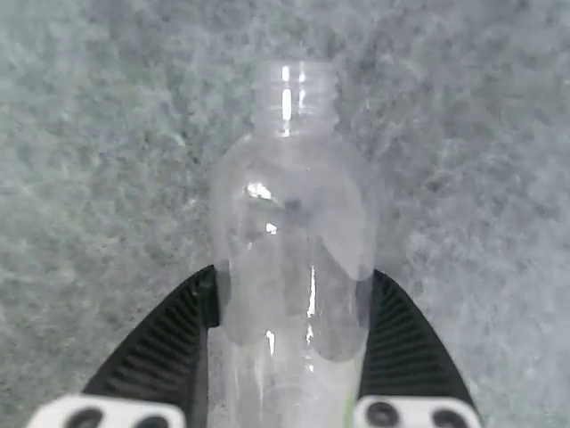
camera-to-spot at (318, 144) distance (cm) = 13.1
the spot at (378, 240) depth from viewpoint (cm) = 15.9
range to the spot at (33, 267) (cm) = 14.8
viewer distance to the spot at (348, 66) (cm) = 13.7
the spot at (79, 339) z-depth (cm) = 16.0
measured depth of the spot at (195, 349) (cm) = 9.5
